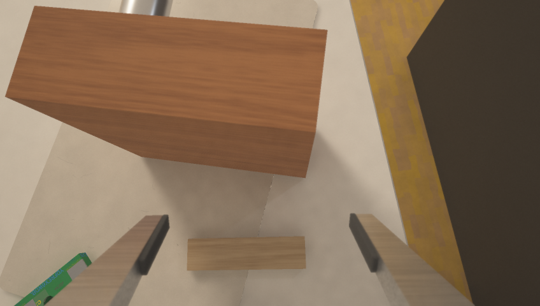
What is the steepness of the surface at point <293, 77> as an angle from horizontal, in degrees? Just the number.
0

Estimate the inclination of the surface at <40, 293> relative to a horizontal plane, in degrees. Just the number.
0

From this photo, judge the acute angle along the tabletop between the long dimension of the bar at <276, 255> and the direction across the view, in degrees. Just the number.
1

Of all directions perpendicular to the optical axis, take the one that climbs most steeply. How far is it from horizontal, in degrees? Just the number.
13

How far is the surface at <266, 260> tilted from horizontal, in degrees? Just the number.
0

